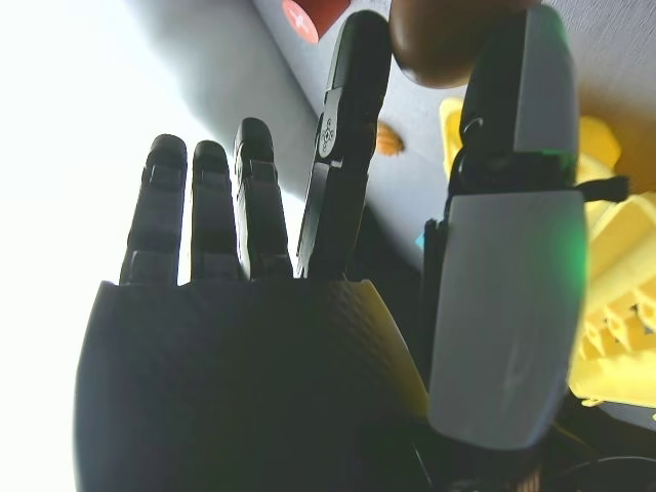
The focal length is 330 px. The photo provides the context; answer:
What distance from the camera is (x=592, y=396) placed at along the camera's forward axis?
10.33 inches

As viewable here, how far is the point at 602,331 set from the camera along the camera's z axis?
0.726 feet
